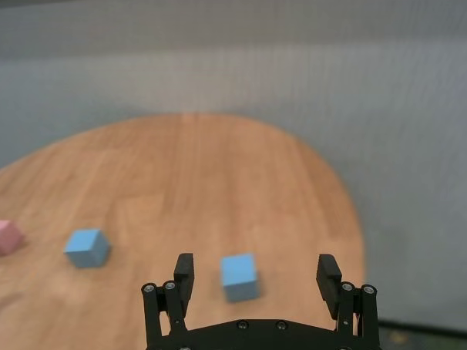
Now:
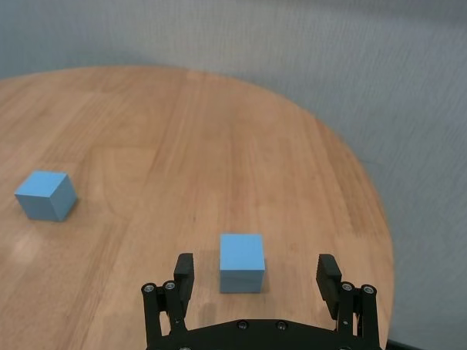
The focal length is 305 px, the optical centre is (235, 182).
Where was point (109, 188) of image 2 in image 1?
[132, 233]
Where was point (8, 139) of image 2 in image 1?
[47, 205]
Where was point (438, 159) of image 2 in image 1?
[417, 151]
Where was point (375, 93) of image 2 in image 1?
[347, 105]
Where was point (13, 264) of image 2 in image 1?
[72, 304]
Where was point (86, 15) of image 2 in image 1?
[90, 84]
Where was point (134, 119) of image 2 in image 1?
[143, 169]
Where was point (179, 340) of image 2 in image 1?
on the gripper
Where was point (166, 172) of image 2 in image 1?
[175, 211]
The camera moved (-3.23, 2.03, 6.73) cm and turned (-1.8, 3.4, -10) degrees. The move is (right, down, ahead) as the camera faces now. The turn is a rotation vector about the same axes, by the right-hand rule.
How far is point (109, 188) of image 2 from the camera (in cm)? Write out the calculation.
Same point in image 1: (132, 233)
Lens distortion: small
Without the rotation = (132, 233) rotated by (1.8, -3.4, 10) degrees = (105, 204)
Disparity in y = 204 − 188 = 16 px
Pixels from centre = 204 − 182 = 22 px
Depth = (focal length × move down − pixels from centre × move ahead) / disparity = (305 × 2.03 − 22 × 6.73) / 16 = (619.15 − 148.06) / 16 = 471.09 / 16 = 29.4 cm
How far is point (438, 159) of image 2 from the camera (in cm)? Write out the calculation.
Same point in image 1: (417, 151)
Lens distortion: small
Without the rotation = (417, 151) rotated by (1.8, -3.4, 10) degrees = (397, 172)
Disparity in x = 397 − 438 = -41 px
Pixels from centre = 397 − 235 = 162 px
Depth = (focal length × move right − pixels from centre × move ahead) / disparity = (305 × (-3.23) − 162 × 6.73) / (-41) = (-985.15 − 1090.26) / (-41) = -2075.41 / (-41) = 50.6 cm
